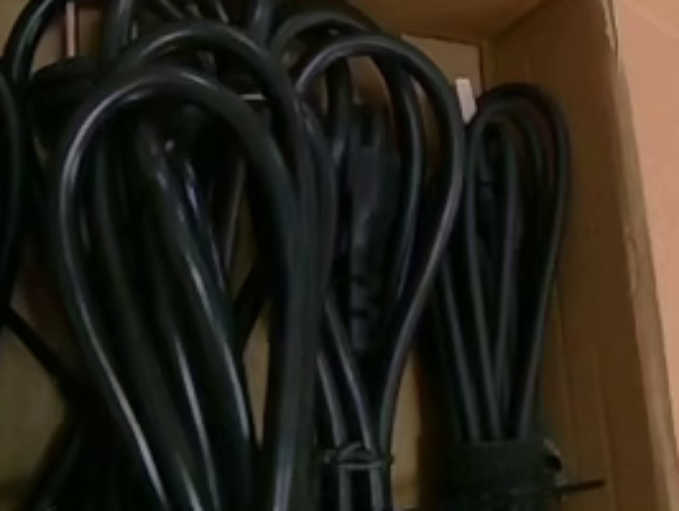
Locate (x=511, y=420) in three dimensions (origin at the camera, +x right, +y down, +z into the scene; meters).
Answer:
(0.044, 0.041, 0.256)

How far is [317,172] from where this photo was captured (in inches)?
8.33

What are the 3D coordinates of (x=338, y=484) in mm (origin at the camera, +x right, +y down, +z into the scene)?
(0, 49, 222)

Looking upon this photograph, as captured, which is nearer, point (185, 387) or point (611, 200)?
point (185, 387)

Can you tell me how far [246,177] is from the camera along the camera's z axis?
0.688ft

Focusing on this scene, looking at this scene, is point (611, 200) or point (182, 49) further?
point (611, 200)

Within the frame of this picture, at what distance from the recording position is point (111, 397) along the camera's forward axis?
0.187m

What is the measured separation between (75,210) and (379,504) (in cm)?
9.2

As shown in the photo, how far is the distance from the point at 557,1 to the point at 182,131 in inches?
4.82

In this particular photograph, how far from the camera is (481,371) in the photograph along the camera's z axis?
0.253 m

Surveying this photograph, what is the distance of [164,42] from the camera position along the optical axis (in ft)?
0.645

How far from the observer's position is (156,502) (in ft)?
0.608

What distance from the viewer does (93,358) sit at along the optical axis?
0.188 meters

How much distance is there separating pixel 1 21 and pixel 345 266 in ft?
0.330

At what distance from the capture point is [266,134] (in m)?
0.200

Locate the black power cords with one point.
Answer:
(202, 369)

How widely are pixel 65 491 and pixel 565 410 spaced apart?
12.8 cm

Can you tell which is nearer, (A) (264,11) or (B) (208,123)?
(B) (208,123)
